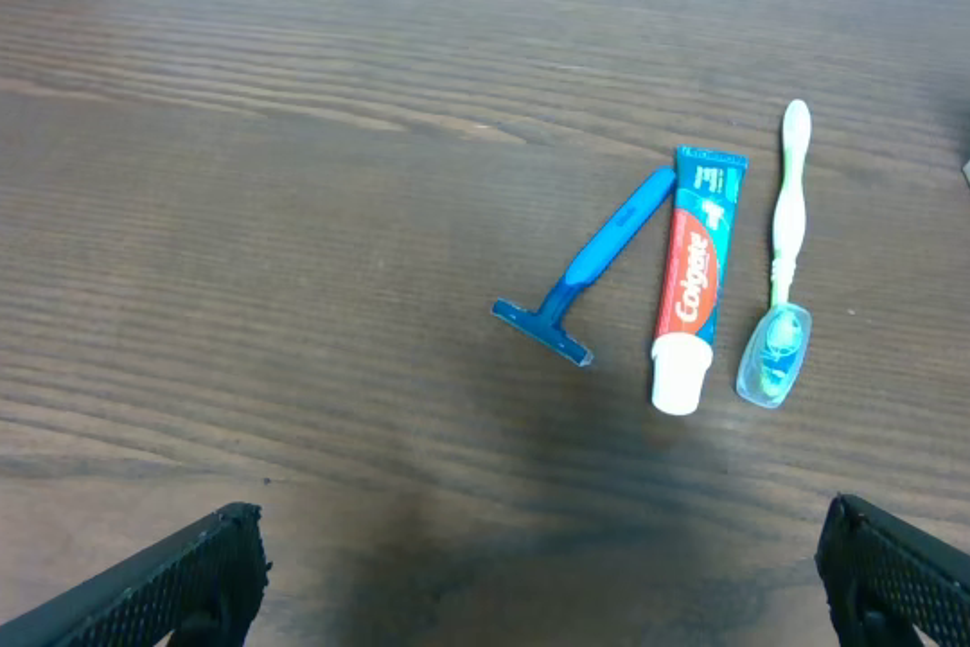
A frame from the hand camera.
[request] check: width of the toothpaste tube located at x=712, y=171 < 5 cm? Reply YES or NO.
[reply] YES
